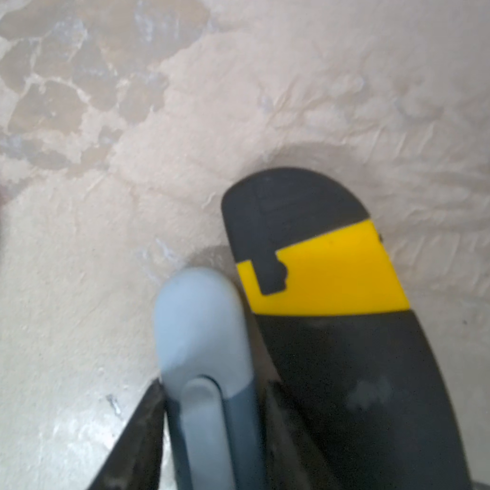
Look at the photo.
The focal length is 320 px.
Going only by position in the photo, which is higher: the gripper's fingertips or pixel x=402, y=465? the gripper's fingertips
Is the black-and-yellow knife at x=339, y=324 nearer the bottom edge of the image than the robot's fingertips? no
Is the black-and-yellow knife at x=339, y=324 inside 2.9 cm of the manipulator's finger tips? no
